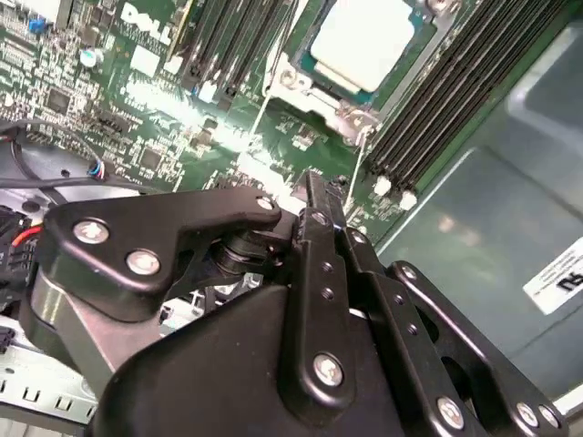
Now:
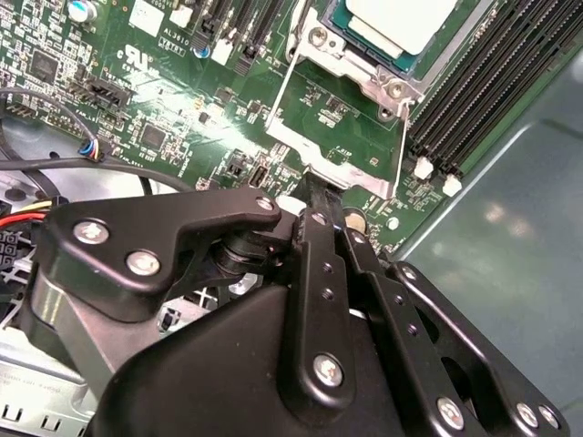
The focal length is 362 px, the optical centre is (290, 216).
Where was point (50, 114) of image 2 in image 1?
[63, 139]
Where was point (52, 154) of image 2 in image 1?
[63, 171]
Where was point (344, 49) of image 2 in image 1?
[312, 87]
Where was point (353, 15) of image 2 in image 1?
[317, 61]
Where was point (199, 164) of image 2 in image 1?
[191, 181]
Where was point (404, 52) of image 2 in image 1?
[361, 90]
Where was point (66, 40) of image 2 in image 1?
[78, 80]
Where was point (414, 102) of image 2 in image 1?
[373, 130]
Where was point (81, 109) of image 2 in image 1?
[89, 135]
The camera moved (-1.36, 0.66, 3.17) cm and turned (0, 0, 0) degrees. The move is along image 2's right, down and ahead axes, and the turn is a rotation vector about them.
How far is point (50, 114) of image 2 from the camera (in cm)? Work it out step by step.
Match in image 1: (63, 139)
Lens distortion: small
Corrected for the turn = (63, 139) rotated by (0, 0, 0) degrees = (63, 139)
Disparity in y = 139 - 114 = 25 px
Pixels from centre = 139 - 216 = -77 px
Depth = (focal length * move down - pixels from centre * move ahead) / disparity = (362 * 0.66 - (-77) * 3.17) / 25 = (238.92 - (-244.09)) / 25 = 483.01 / 25 = 19.3 cm
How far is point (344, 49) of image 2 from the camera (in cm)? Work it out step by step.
Match in image 1: (312, 87)
Lens distortion: small
Corrected for the turn = (312, 87) rotated by (0, 0, 0) degrees = (312, 87)
Disparity in y = 87 - 49 = 38 px
Pixels from centre = 87 - 216 = -129 px
Depth = (focal length * move down - pixels from centre * move ahead) / disparity = (362 * 0.66 - (-129) * 3.17) / 38 = (238.92 - (-408.93)) / 38 = 647.85 / 38 = 17.0 cm
